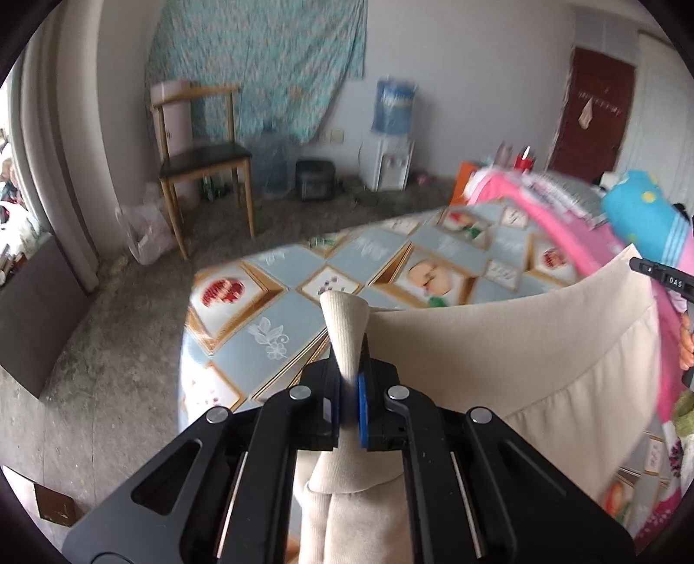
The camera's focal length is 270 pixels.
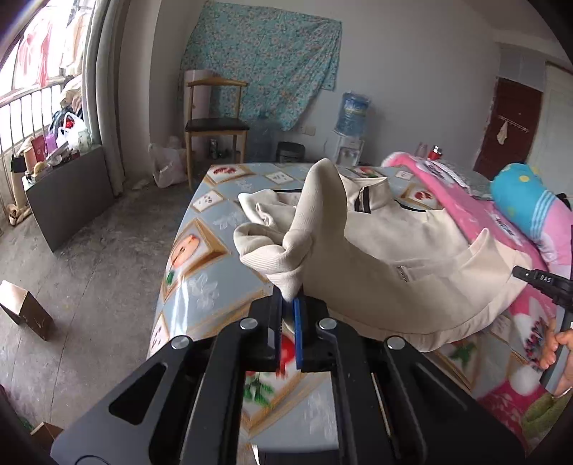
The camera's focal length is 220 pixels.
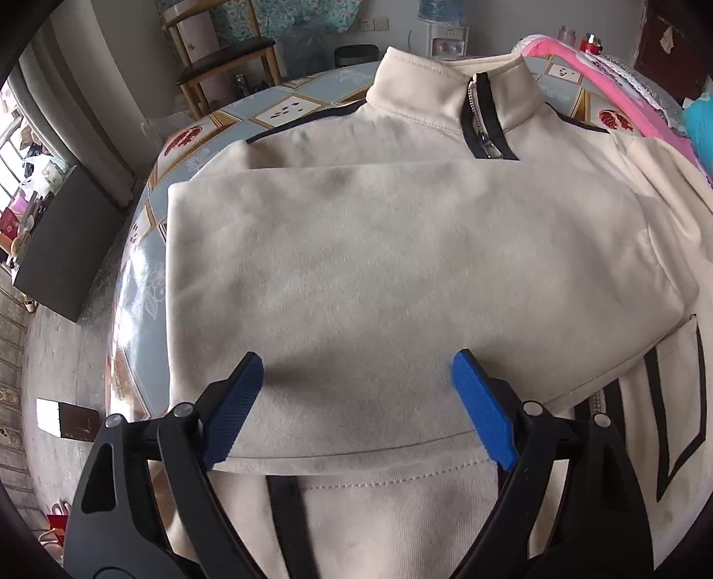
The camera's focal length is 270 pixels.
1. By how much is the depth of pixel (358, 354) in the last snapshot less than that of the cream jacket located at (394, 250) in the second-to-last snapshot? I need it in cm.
23.7 cm
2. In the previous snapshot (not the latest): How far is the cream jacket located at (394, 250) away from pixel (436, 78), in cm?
Approximately 247.6 cm
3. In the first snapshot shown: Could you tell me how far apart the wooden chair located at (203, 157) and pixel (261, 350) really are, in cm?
Approximately 103.0 cm
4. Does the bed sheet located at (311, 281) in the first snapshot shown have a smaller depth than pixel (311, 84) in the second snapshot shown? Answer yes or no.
Yes
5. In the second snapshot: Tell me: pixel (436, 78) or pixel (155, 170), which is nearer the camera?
Pixel (155, 170)
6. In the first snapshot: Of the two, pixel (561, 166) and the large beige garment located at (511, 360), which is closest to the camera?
The large beige garment located at (511, 360)
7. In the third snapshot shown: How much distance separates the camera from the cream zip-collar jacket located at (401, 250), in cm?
Approximately 14.1 cm
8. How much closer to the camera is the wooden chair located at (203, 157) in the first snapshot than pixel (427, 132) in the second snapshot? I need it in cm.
99.4 cm
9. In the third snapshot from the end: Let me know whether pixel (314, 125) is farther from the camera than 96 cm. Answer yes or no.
Yes
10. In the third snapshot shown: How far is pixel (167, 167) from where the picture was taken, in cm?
Approximately 23.3 cm
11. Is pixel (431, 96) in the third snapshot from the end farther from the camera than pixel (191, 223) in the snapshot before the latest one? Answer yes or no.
Yes
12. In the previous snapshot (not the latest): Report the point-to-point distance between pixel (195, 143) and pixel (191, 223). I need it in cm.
Approximately 147.0 cm
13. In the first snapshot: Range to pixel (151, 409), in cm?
Approximately 57.0 cm
